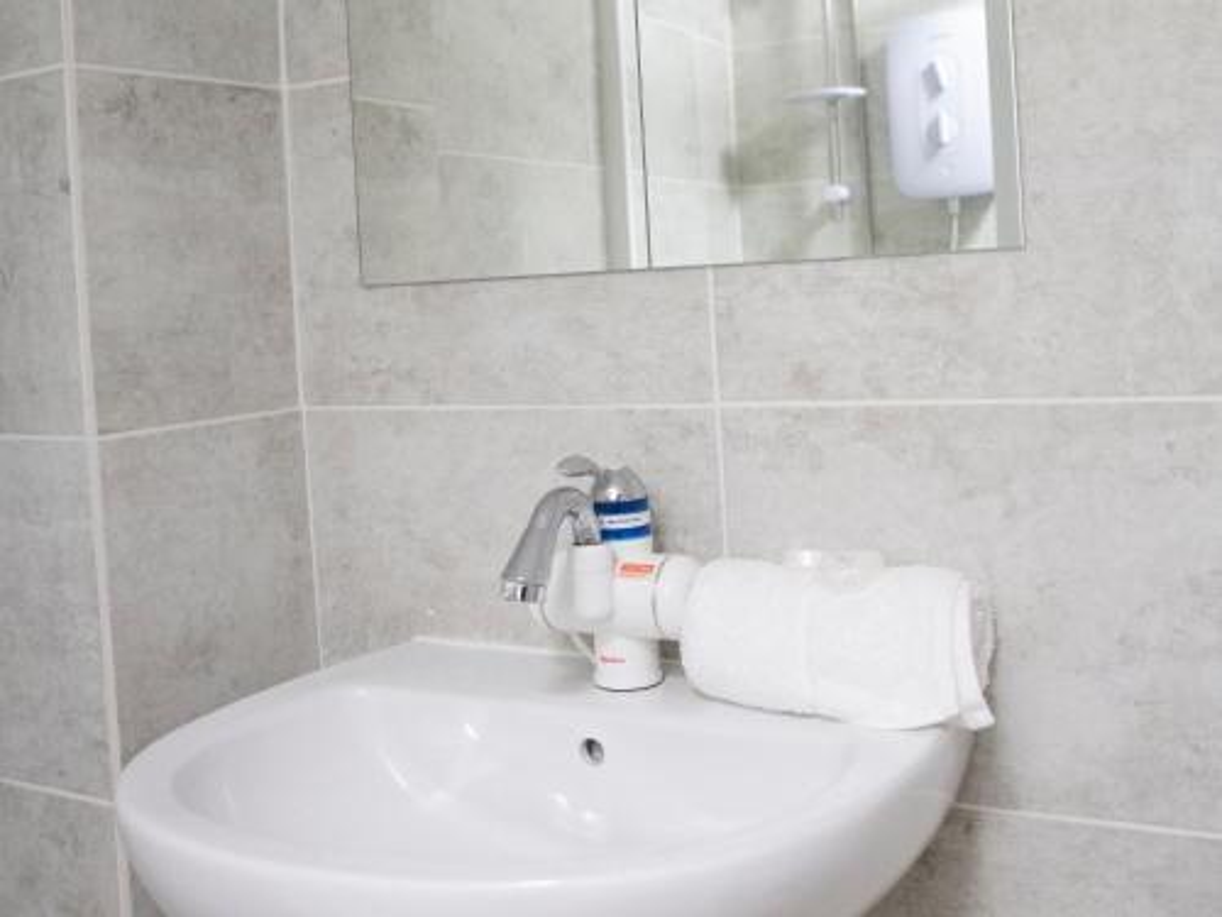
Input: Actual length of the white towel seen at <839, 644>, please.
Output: 0.21 m.
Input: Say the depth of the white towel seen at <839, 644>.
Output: 1.51 m.
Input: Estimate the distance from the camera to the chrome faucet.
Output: 1.59 m.
